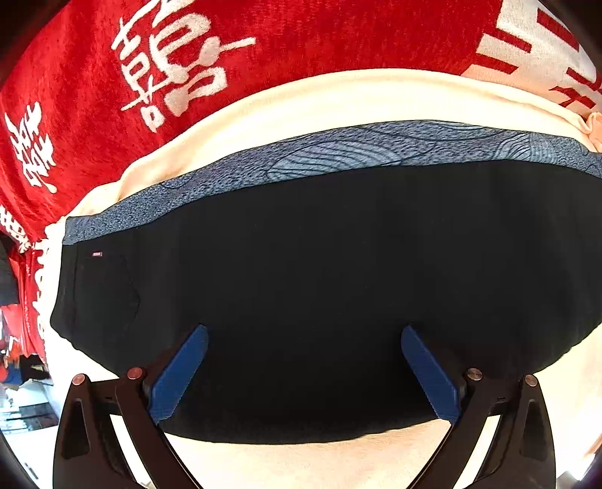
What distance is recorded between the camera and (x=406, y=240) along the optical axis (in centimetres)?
12.9

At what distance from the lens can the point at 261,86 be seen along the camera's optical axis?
146 mm

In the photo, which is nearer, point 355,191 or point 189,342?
point 189,342

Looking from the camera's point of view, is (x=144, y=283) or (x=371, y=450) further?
(x=144, y=283)

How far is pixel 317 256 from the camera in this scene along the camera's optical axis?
13.9cm

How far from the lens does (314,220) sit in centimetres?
14.5

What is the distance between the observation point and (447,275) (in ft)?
0.39

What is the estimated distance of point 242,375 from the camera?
12.6 cm

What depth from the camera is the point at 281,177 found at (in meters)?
0.16

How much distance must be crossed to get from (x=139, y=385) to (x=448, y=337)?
0.15 metres

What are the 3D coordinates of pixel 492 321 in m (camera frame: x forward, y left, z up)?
(0.105, -0.119, -0.041)

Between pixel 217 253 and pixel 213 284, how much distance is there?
2.2 centimetres

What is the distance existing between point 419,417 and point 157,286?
21.0 centimetres

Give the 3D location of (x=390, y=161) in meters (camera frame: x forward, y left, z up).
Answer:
(0.143, -0.061, 0.066)

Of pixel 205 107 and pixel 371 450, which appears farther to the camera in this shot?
pixel 205 107

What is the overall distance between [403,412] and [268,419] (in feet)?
0.26

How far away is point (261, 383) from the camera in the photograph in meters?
0.12

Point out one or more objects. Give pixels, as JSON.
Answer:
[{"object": "blue-grey patterned waistband", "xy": [338, 157]}]
